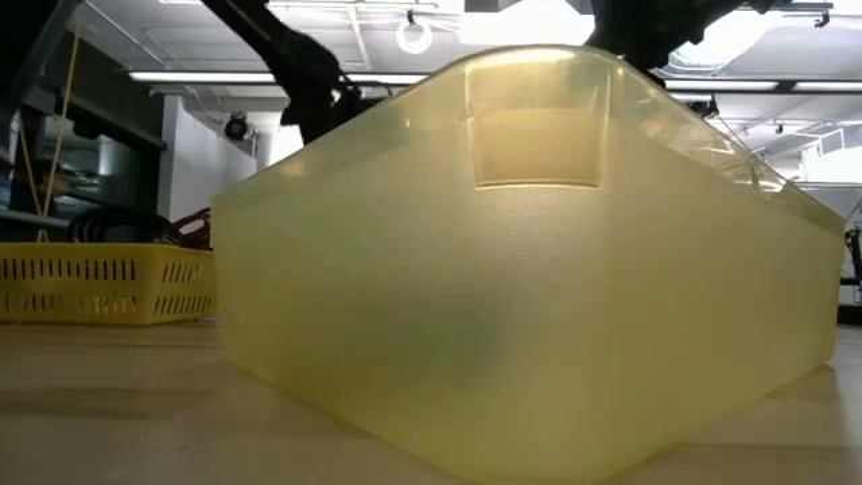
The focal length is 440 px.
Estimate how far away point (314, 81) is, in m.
0.516
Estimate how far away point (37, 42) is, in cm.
40.8
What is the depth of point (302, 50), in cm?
51.1
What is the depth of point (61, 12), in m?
0.427
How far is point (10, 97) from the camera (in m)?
0.401
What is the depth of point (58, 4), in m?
0.417
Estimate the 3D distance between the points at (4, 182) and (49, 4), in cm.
17.2
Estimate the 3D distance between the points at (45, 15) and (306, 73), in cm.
23.8
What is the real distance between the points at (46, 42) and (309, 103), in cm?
25.3
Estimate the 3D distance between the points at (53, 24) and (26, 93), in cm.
7.1
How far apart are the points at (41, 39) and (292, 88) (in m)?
0.233
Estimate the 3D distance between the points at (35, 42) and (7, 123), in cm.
8.0
